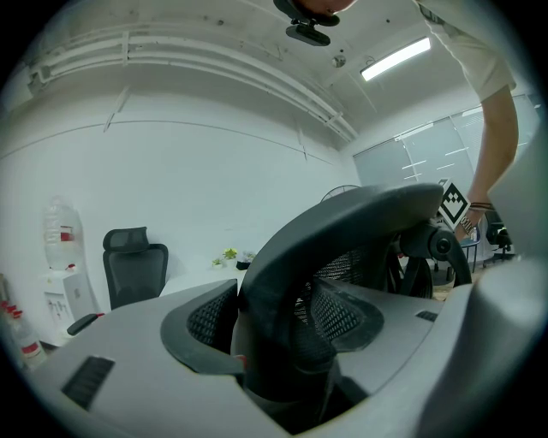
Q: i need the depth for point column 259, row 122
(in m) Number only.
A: 1.721
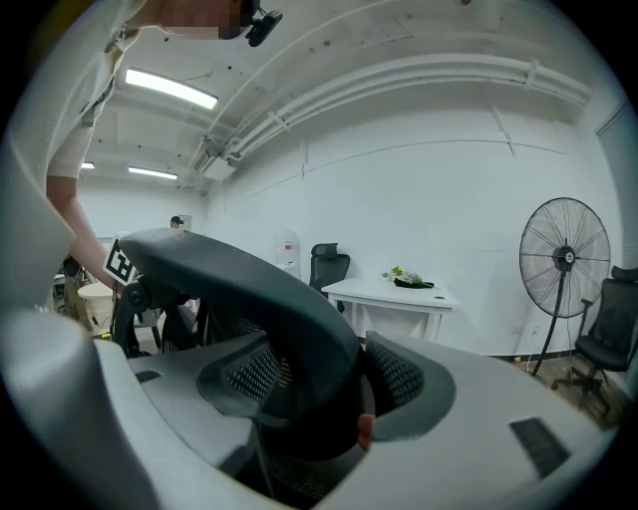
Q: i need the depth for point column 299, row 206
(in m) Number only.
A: 2.216
